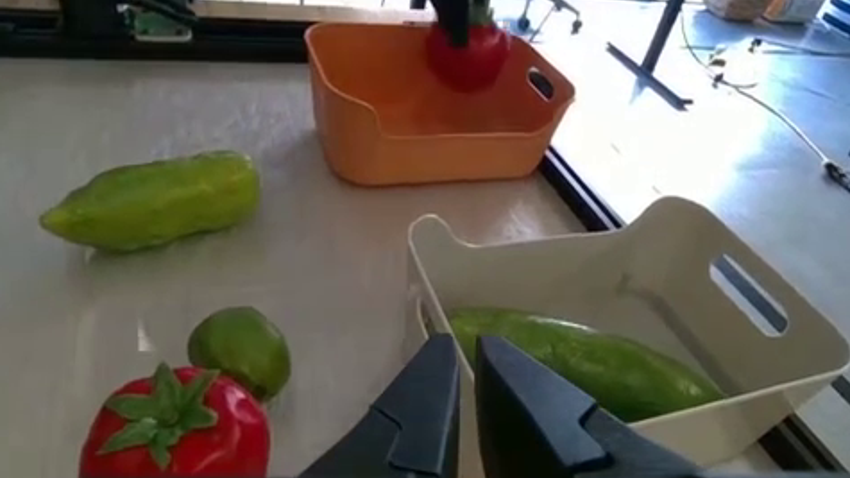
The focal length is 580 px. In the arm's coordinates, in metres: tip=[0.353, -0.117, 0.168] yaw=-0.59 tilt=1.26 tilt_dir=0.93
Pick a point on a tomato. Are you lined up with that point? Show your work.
Tomato: at (467, 54)
Going straight down, the gripper lands: below the image
Gap right in the image: about 0.039 m
Gap up in the image: about 0.407 m
Image right, in the arm's axes = (cos(yaw), sin(yaw)) = (cos(-0.59), sin(-0.59)) = (0.831, -0.556)
Image up, in the arm's axes = (-sin(yaw), cos(yaw)) = (0.556, 0.831)
Move = gap right * image right + gap up * image up = 0.039 * (0.831, -0.556) + 0.407 * (0.556, 0.831) = (0.259, 0.317) m
Goal = tip + move = (0.353, -0.117) + (0.259, 0.317) = (0.612, 0.200) m
Length of the move = sqrt(0.259^2 + 0.317^2) = 0.409 m
Lined up (within 0.02 m)? 0.409 >= 0.02, so no
